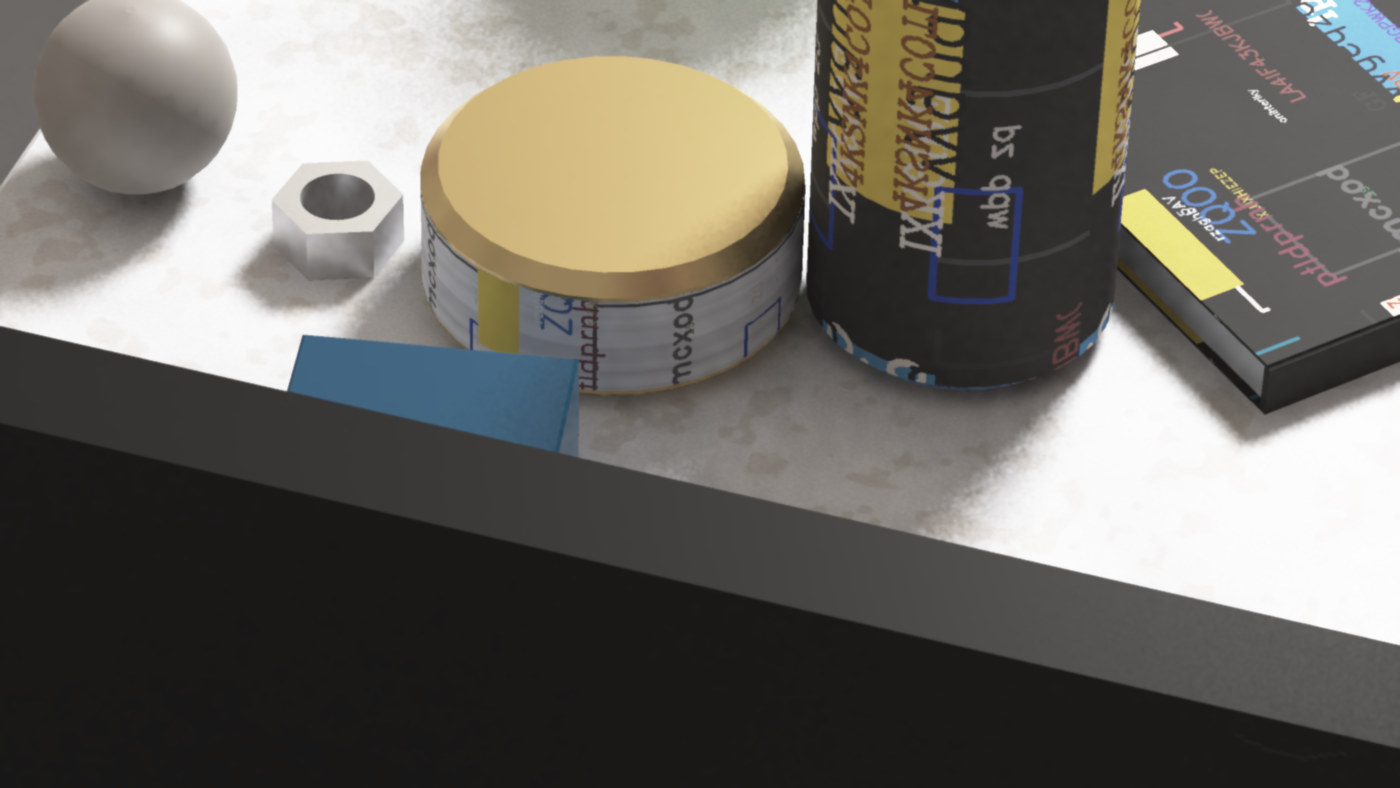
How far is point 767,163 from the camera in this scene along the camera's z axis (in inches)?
45.83

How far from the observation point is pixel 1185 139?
3.964 ft

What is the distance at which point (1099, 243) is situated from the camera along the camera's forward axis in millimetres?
1145

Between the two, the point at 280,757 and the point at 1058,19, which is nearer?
the point at 280,757

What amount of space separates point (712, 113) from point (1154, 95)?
0.364 ft

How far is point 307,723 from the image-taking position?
778 millimetres

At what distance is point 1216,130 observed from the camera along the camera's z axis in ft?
3.973

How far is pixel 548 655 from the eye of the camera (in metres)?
0.753

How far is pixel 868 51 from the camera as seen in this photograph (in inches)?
43.52

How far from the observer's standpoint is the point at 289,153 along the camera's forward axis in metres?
1.220

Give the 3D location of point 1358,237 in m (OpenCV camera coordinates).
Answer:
(0.147, -0.035, 1.182)

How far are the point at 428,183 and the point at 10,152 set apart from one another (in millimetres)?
1613

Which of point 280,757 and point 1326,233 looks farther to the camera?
point 1326,233

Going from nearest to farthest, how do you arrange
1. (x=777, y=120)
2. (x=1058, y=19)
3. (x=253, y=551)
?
(x=253, y=551), (x=1058, y=19), (x=777, y=120)

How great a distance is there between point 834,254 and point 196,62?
0.152 m

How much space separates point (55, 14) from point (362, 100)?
162.7 centimetres

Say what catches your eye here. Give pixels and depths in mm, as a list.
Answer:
- ball [135, 94]: 1176 mm
- nut [338, 220]: 1180 mm

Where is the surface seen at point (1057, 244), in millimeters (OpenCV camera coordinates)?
(76, -32, 1133)
